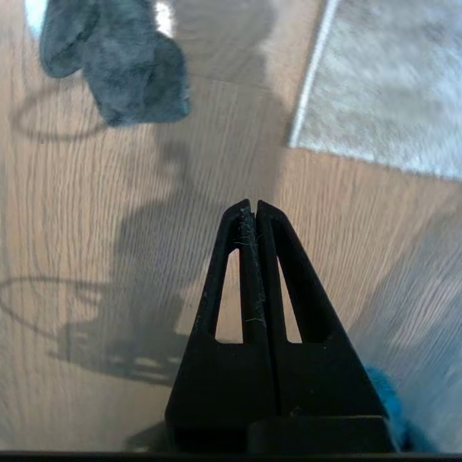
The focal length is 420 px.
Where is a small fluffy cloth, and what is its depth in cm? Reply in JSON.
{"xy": [102, 39], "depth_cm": 30.7}
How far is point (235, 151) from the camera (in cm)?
44.0
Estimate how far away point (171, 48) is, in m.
0.374
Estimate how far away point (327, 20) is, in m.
0.379
